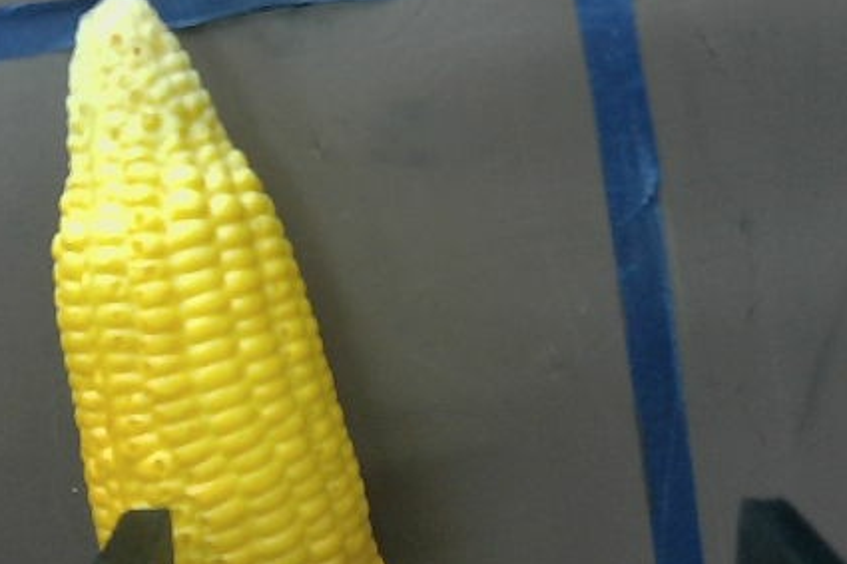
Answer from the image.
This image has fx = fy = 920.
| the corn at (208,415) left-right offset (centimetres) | left by 4.0 |
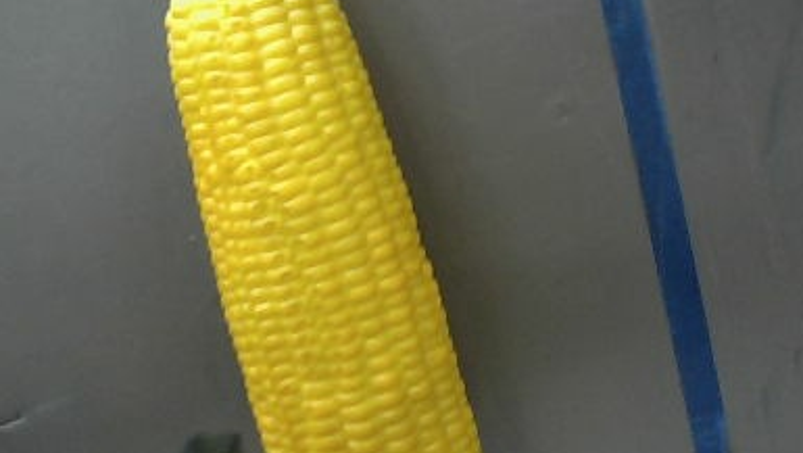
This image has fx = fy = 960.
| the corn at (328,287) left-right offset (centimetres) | left by 4.2 |
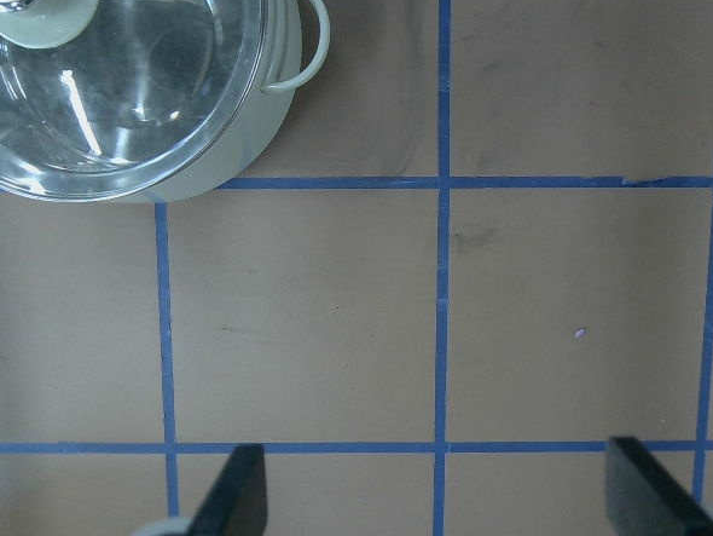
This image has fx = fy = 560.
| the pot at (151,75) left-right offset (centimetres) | left by 17.7 |
